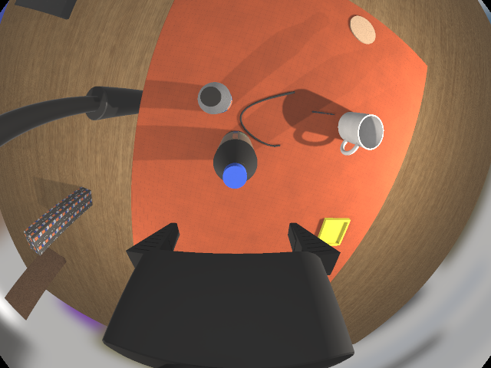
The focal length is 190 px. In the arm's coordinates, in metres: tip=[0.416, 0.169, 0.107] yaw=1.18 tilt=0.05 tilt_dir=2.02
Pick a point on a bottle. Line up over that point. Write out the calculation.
Bottle: pixel (235, 156)
Going straight down, the gripper lands at: (233, 186)
Gap right in the picture ~ 0.002 m
Gap up in the picture ~ 0.031 m
Picture right, in the arm's axes = (cos(yaw), sin(yaw)) = (cos(1.18), sin(1.18)) = (0.381, 0.925)
Picture up, in the arm's axes = (-sin(yaw), cos(yaw)) = (-0.925, 0.381)
Move = gap right * picture right + gap up * picture up = 0.002 * (0.381, 0.925) + 0.031 * (-0.925, 0.381) = (-0.028, 0.014) m
Goal = tip + move = (0.416, 0.169) + (-0.028, 0.014) = (0.388, 0.183) m
Length of the move = sqrt((-0.028)**2 + 0.014**2) = 0.031 m
Lined up already (within 0.02 m)? 0.031 >= 0.02, so no
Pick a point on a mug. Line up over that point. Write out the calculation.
Mug: pixel (367, 131)
Going straight down, the gripper lands at: (233, 186)
Gap right in the picture ~ 0.327 m
Gap up in the picture ~ 0.063 m
Picture right, in the arm's axes = (cos(yaw), sin(yaw)) = (cos(1.18), sin(1.18)) = (0.381, 0.925)
Picture up, in the arm's axes = (-sin(yaw), cos(yaw)) = (-0.925, 0.381)
Move = gap right * picture right + gap up * picture up = 0.327 * (0.381, 0.925) + 0.063 * (-0.925, 0.381) = (0.066, 0.326) m
Goal = tip + move = (0.416, 0.169) + (0.066, 0.326) = (0.482, 0.495) m
Length of the move = sqrt(0.066**2 + 0.326**2) = 0.333 m
Lined up already (within 0.02 m)? 0.333 >= 0.02, so no
